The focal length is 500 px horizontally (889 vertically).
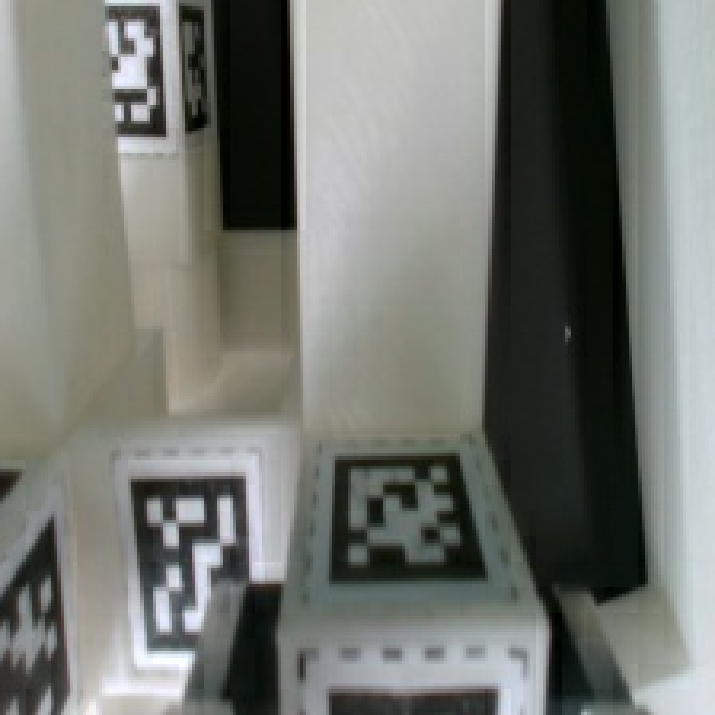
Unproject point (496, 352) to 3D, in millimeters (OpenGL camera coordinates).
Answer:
(49, 0, -184)

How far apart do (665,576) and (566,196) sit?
0.281 feet

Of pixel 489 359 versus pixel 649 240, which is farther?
pixel 489 359

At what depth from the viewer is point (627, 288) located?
0.179 m

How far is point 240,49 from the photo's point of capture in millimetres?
166

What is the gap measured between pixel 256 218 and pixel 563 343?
0.113m

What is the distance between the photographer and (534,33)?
16.6 cm

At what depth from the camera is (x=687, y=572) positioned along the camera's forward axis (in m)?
0.167

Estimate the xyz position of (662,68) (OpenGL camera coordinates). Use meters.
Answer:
(0.083, 0.044, -0.139)

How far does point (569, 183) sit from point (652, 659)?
0.098 metres

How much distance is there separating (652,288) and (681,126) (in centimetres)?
3.2

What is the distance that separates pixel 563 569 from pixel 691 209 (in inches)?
3.55

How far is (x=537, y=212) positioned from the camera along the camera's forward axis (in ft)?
0.576

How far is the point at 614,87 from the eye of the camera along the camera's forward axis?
16.6 centimetres

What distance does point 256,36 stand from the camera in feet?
0.543

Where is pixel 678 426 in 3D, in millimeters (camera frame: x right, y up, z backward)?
(99, -13, -158)

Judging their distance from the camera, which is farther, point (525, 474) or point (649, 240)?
point (525, 474)

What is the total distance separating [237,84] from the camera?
168 millimetres

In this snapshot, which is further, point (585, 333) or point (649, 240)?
point (585, 333)

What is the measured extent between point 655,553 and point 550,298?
68mm

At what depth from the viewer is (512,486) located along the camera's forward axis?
193 millimetres
